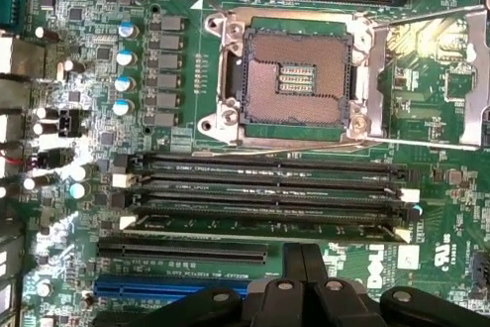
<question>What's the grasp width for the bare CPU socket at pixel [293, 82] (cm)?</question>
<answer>around 5.6 cm</answer>
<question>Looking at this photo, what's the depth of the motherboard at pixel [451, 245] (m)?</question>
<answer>around 0.216 m</answer>
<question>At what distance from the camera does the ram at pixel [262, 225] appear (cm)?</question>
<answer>around 20.1 cm</answer>
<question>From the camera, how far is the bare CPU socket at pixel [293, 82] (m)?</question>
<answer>around 0.216 m</answer>
